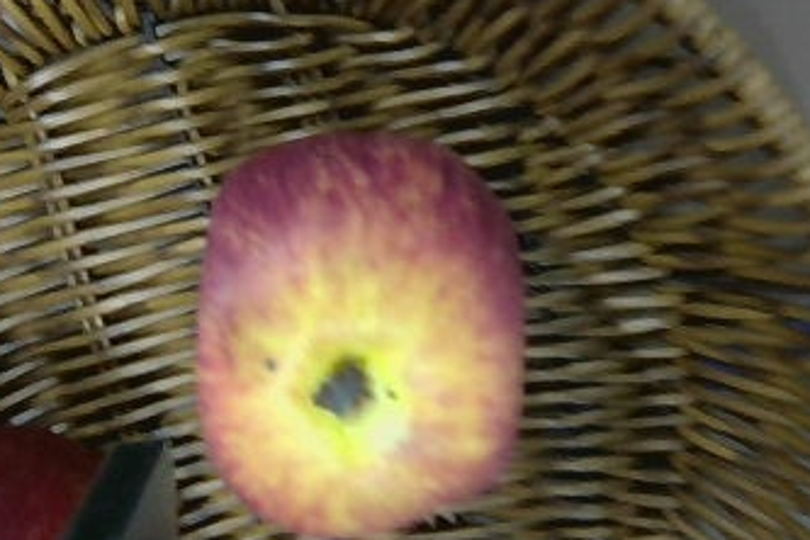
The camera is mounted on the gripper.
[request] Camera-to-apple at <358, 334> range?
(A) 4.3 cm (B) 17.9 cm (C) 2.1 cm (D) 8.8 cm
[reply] (B)
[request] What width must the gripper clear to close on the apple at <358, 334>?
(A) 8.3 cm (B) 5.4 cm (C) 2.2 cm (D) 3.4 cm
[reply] (B)
